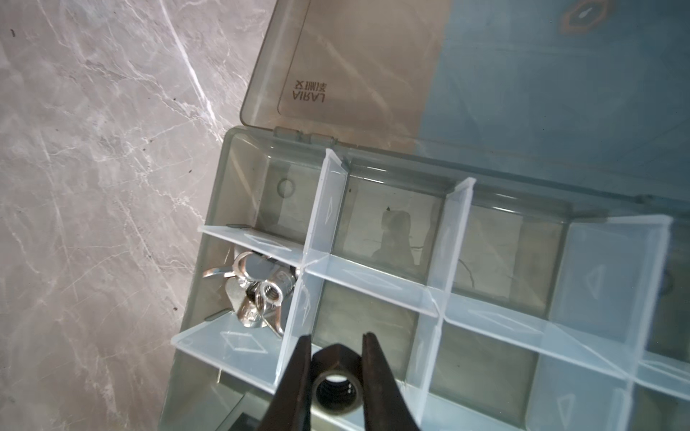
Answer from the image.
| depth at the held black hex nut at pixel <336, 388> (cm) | 9 |
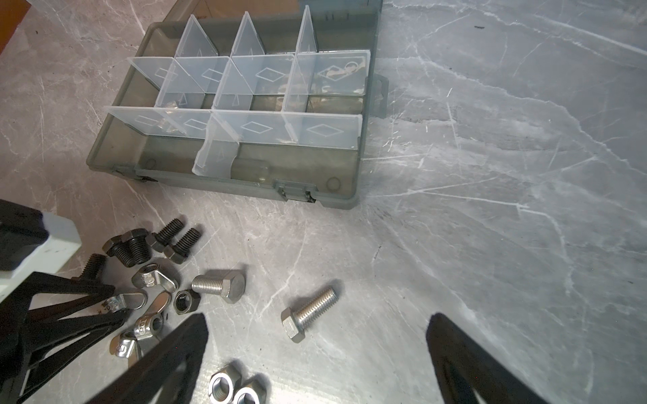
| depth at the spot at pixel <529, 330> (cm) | 17 |
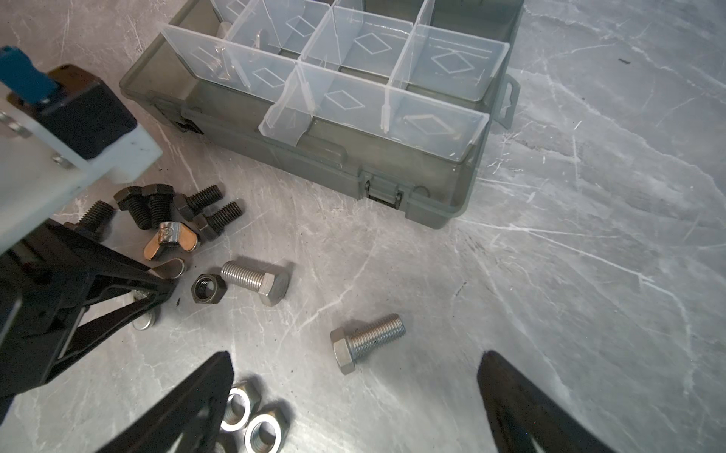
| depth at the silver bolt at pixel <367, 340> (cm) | 17 |
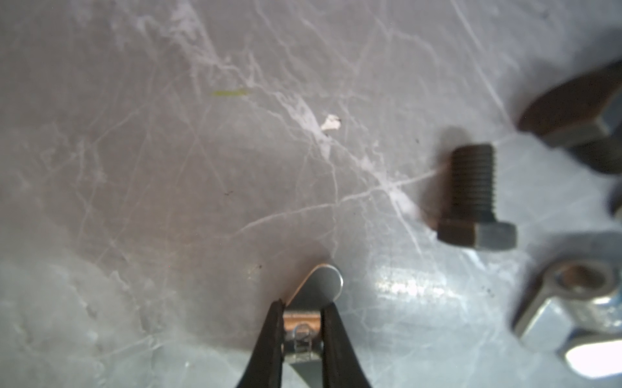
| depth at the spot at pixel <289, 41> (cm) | 8 |
